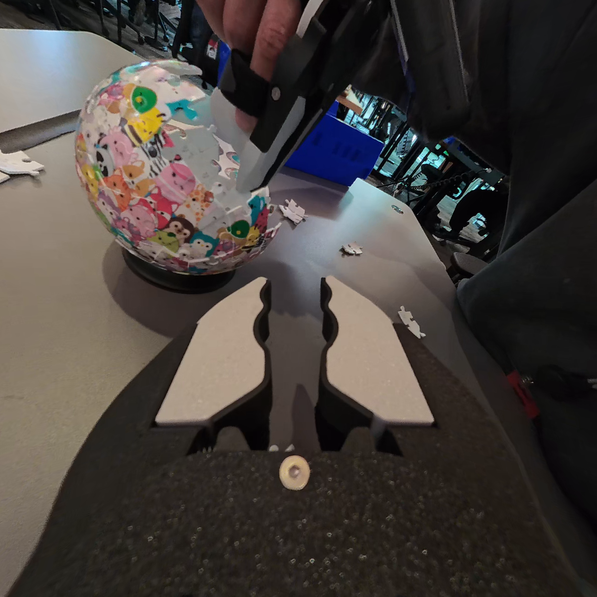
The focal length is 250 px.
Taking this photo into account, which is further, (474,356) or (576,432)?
(474,356)

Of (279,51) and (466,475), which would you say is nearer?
(466,475)

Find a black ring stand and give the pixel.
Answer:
(174, 278)

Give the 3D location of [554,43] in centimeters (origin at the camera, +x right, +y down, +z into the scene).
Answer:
(21.0, -20.9, 20.5)

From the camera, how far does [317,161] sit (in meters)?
0.47

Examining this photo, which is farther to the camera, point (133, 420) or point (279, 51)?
point (279, 51)

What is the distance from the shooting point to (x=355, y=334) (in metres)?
0.09

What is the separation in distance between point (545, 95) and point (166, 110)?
325 mm

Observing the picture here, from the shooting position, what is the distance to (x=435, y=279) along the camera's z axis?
1.436ft

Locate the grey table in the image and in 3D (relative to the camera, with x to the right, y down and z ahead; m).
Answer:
(58, 323), at (-0.142, 0.015, 0.148)

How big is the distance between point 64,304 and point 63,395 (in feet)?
0.19

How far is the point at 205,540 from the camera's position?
4.1 centimetres

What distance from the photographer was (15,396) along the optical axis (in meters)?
0.12

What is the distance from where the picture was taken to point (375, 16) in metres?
0.14

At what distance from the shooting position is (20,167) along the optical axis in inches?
7.88

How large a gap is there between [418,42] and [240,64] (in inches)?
3.83

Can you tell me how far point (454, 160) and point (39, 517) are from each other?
3348 millimetres

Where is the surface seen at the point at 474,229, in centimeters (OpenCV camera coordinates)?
(251.9, -98.8, 357.5)

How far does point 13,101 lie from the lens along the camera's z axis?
0.825 feet
